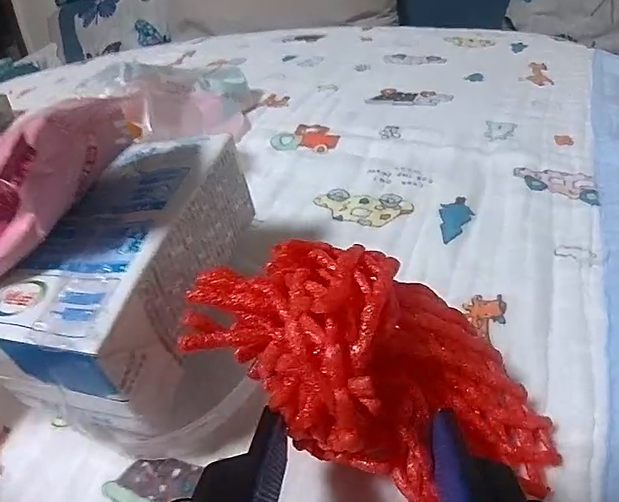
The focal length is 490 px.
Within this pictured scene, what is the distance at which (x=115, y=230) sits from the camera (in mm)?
147

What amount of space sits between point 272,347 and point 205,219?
0.063 metres

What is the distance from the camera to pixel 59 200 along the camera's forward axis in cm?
13.2

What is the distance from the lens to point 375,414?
109 mm

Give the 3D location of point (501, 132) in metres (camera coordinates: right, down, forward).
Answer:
(0.115, -0.075, 0.275)

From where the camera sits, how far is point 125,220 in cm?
15.1

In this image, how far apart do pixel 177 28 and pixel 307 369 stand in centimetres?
130.5

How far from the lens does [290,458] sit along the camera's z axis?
14.2 cm

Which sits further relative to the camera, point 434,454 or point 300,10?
point 300,10

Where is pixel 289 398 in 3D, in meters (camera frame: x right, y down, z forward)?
(-0.005, 0.034, 0.110)

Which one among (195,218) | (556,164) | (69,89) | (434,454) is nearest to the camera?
(434,454)

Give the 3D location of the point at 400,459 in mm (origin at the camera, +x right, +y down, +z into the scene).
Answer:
(22, 52, 112)

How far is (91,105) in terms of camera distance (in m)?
0.134

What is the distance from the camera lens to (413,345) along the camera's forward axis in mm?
121

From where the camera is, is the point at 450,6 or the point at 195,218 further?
the point at 450,6

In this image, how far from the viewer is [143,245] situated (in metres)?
0.138

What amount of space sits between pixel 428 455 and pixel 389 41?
42.2cm

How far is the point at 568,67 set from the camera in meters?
0.355

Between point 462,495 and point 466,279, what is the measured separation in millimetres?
118

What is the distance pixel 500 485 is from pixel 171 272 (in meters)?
0.108

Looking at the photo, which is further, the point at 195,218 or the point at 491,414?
the point at 195,218

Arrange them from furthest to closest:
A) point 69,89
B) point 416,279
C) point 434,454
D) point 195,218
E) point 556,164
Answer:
point 69,89, point 556,164, point 416,279, point 195,218, point 434,454

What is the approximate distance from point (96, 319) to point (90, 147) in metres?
0.055
